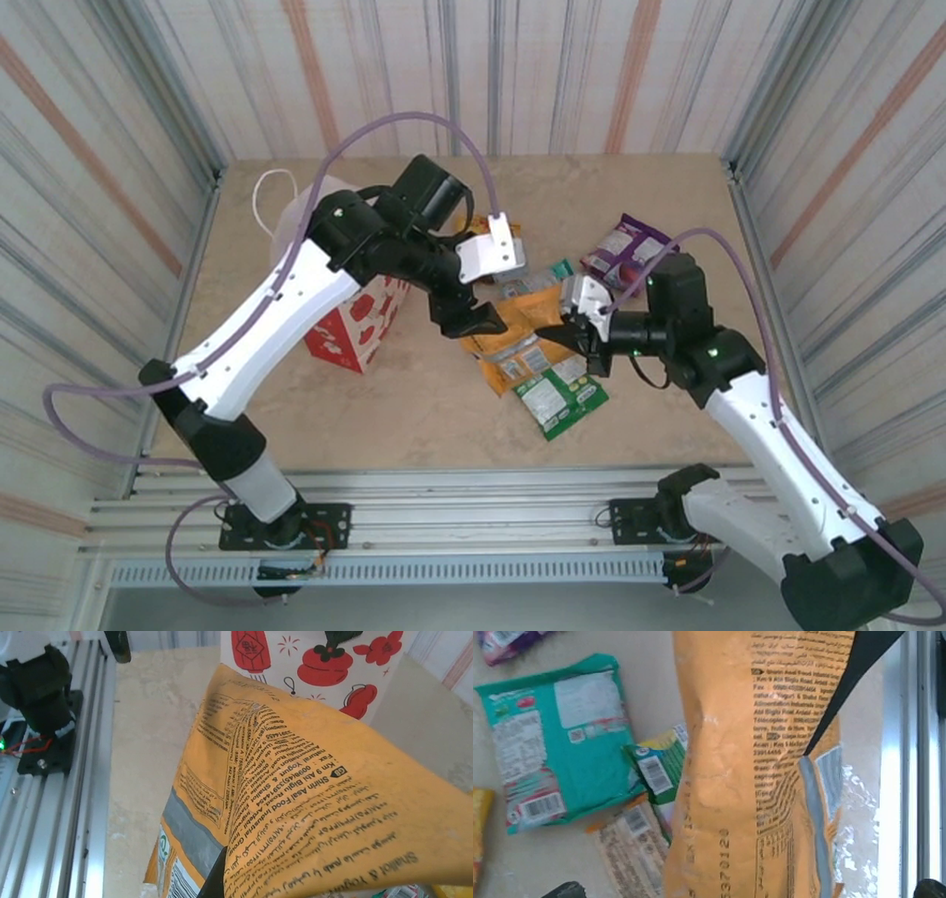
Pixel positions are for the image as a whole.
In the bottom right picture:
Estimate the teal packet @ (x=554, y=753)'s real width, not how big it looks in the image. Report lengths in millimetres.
approximately 125 millimetres
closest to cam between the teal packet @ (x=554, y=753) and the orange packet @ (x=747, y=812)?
the orange packet
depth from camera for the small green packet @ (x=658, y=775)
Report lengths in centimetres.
approximately 36.8 centimetres
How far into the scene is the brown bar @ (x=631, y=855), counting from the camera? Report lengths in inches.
approximately 14.5 inches
